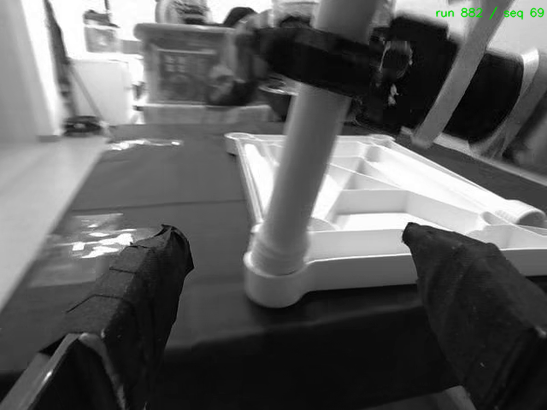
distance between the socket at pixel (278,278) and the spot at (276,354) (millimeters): 67
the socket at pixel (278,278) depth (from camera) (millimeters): 291
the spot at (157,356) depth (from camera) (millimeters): 79
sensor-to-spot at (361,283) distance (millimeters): 339
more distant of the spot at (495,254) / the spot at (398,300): spot at (398,300)
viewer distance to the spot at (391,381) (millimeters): 325
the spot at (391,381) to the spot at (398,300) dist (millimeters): 75
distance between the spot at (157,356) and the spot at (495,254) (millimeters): 79
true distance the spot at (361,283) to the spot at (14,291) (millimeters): 332
